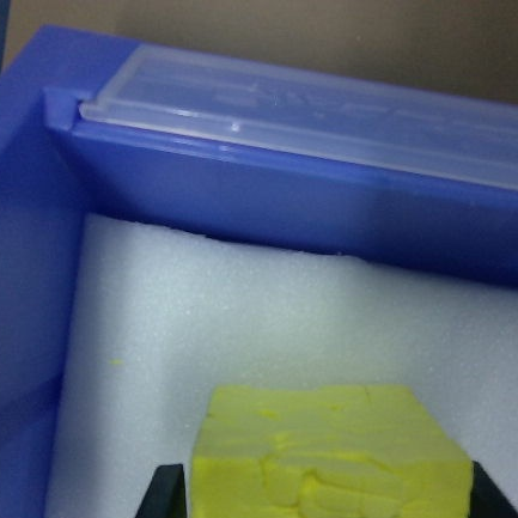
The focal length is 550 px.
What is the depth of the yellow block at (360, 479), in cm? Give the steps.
Physical size ≈ 6.5 cm
Endpoints: (190, 479), (471, 479)
Apparent size = 471 - 190 = 281 px
Depth = focal length · physical size / apparent size = 550 · 6.5 / 281 = 12.7 cm
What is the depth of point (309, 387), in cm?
18.8
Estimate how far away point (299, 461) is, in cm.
12.8
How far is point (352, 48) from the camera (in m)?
0.200
